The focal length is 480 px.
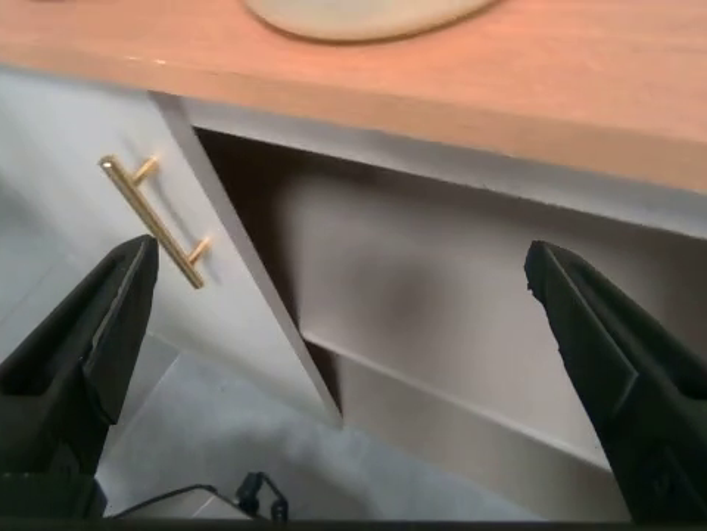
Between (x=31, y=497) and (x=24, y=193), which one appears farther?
(x=24, y=193)

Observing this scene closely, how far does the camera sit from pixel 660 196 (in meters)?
0.195

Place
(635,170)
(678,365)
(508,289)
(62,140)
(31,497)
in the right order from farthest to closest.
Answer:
(508,289), (62,140), (635,170), (678,365), (31,497)

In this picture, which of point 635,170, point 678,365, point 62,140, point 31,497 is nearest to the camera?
point 31,497

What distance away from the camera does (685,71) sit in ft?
0.512

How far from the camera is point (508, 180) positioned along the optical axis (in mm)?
218

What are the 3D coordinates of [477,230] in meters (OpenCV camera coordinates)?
(0.136, -0.039, 0.554)

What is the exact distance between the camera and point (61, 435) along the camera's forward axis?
71mm

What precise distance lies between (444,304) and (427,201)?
13.7 cm

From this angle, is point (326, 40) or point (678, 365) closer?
point (678, 365)

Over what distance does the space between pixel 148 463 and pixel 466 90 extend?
3.180 ft

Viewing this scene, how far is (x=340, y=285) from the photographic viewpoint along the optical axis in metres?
0.546

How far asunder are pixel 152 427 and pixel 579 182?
961 mm

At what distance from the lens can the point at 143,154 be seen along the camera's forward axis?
325mm

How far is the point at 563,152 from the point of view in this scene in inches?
6.31

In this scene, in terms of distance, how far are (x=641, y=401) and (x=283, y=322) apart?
42.5cm

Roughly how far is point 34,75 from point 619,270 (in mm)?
532

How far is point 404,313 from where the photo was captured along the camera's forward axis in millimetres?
516

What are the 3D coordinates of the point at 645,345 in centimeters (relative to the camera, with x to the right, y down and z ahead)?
(5.3, 1.5, 9.4)

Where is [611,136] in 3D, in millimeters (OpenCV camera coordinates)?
(76, -39, 151)

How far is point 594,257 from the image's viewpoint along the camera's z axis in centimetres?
51.7

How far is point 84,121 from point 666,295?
0.522m

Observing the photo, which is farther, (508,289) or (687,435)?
(508,289)
